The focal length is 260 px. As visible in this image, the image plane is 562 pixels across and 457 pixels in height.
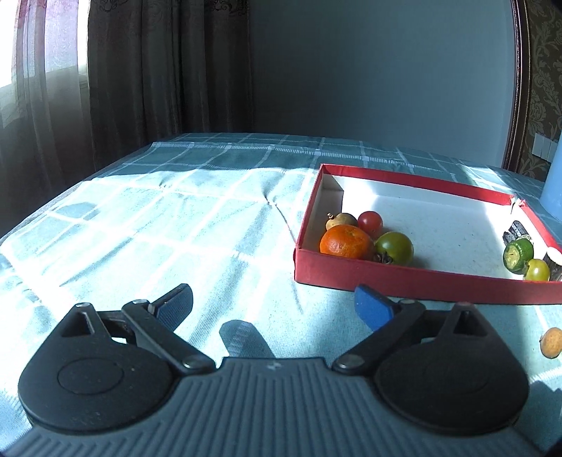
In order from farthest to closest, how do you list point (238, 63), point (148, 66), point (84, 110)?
1. point (238, 63)
2. point (148, 66)
3. point (84, 110)

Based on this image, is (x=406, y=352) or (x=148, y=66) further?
(x=148, y=66)

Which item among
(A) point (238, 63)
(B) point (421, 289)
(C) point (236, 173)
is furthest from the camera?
(A) point (238, 63)

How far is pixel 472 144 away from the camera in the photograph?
843mm

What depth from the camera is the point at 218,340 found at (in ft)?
0.501

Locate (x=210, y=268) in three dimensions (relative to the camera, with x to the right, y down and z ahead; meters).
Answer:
(-0.054, 0.038, 0.213)

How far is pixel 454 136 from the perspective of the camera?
87.6 cm

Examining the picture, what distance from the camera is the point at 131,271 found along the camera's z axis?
205 mm

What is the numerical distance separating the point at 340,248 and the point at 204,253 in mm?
120

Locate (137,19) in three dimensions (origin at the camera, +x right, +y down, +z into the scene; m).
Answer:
(-0.459, -0.684, 0.581)

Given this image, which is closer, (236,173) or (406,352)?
(406,352)

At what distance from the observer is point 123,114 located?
0.742m

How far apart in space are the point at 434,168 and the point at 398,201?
0.223 m

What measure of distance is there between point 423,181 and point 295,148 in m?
0.258

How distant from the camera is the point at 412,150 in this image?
55.4 centimetres

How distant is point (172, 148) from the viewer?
53.5cm

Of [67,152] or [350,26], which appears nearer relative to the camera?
[67,152]

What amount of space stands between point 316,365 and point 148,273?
0.616 ft

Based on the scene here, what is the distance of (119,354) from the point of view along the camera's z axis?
5.6cm

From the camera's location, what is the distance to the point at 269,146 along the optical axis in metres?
0.499

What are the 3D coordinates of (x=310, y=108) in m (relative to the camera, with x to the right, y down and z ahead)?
(0.169, -0.540, 1.145)

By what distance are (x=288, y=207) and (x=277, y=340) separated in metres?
0.176

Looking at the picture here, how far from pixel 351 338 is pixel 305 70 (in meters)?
1.200
